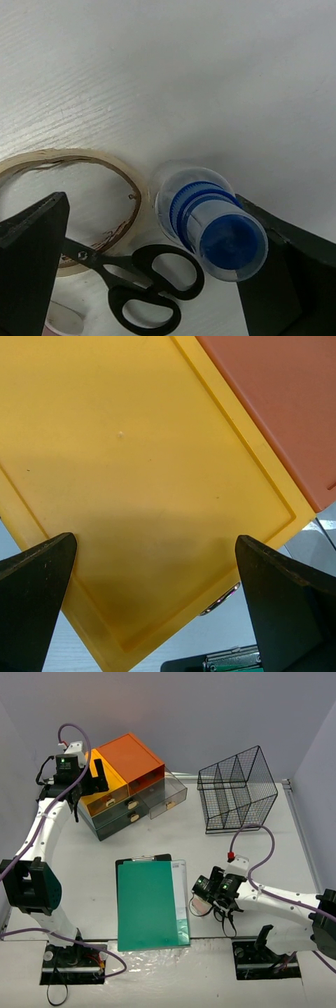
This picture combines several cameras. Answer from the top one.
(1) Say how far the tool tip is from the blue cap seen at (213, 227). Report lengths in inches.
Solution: approx 2.7 in
